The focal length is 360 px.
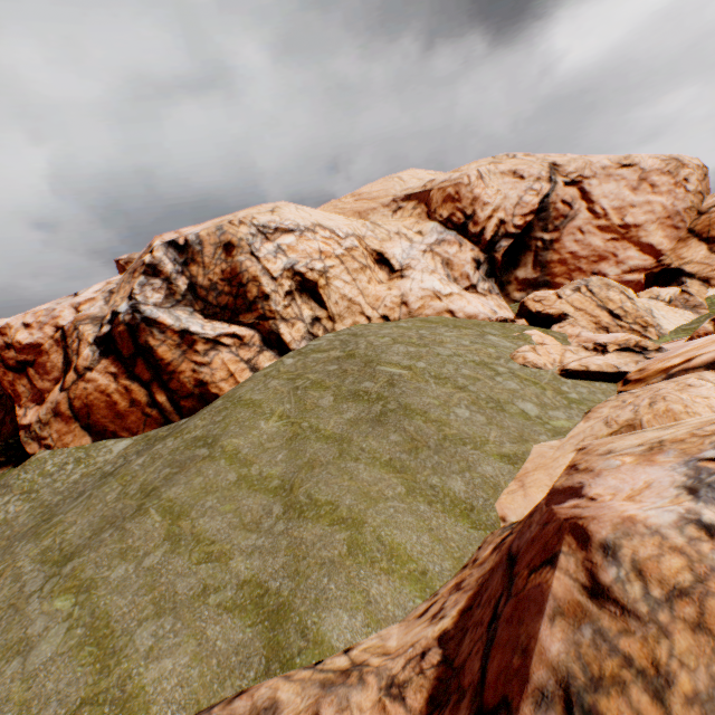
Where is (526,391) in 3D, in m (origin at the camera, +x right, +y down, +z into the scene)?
(8.18, 1.65, 17.28)

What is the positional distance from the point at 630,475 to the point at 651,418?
8.71m

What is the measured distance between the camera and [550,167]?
37.5 m

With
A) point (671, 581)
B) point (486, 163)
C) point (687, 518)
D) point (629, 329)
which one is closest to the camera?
point (671, 581)

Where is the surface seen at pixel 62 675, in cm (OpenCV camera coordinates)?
(-725, 779, 877)

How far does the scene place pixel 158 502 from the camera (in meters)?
14.3

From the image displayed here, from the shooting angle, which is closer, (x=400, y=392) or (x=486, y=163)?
(x=400, y=392)

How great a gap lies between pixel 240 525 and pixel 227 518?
71cm

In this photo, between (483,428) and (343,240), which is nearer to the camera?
(483,428)

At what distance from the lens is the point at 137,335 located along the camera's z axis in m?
24.7

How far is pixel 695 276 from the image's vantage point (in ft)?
103

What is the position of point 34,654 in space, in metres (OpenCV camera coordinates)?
(-8.64, 7.93, 9.55)

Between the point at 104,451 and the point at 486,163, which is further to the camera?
the point at 486,163

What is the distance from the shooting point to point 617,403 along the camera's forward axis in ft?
47.3

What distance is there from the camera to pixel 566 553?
380cm

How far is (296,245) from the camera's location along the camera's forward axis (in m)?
28.0

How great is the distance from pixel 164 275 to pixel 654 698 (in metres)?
31.0

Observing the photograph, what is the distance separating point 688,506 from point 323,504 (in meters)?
10.2

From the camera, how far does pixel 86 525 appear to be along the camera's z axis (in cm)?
1498

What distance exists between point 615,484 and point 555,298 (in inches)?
1042

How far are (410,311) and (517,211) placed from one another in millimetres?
16282

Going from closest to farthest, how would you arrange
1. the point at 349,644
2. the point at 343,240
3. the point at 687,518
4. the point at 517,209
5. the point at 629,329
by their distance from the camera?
the point at 687,518, the point at 349,644, the point at 629,329, the point at 343,240, the point at 517,209

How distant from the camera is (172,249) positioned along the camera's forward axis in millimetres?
27516
